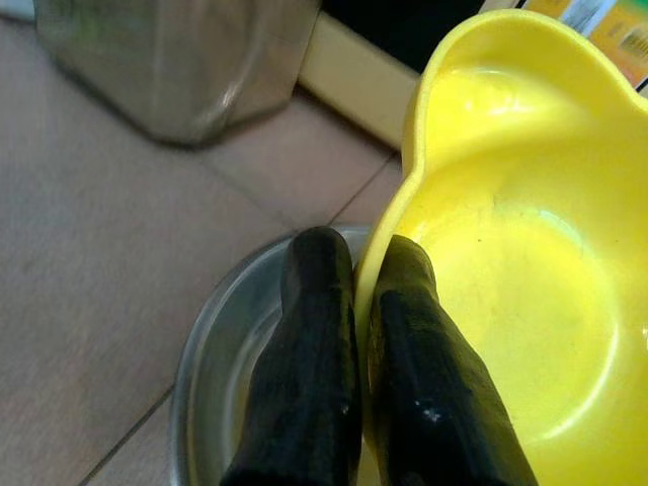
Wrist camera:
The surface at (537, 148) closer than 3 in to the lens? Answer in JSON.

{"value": false}

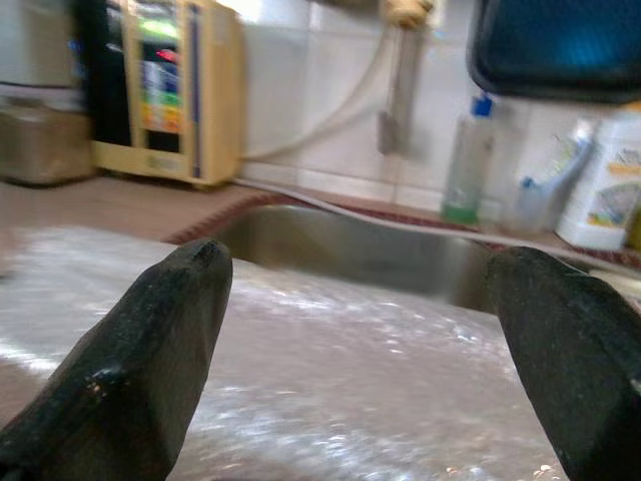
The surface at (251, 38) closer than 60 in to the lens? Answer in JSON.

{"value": true}

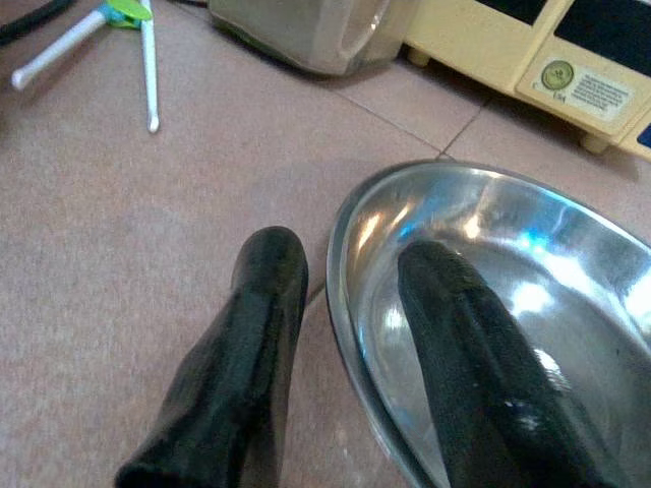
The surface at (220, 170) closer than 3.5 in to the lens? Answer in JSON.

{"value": false}

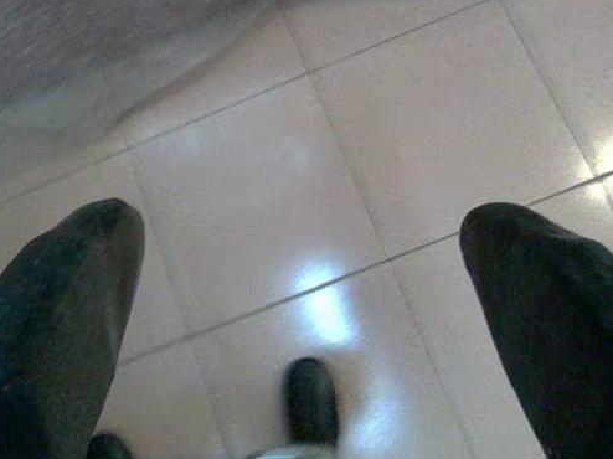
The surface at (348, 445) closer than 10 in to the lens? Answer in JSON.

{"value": false}

